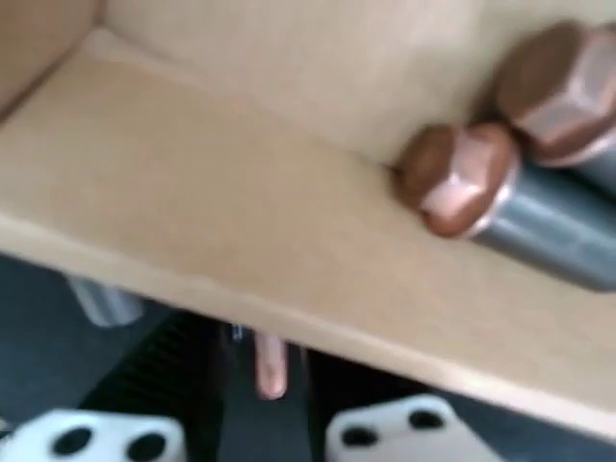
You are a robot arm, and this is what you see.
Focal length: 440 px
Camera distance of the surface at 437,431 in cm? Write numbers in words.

Seven centimetres

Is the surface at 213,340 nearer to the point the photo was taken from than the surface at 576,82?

No

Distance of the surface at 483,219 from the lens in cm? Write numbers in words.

Seven centimetres

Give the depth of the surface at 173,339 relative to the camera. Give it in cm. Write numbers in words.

Ten centimetres

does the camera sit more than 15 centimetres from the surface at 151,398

No

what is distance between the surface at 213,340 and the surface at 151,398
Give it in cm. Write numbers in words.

Two centimetres

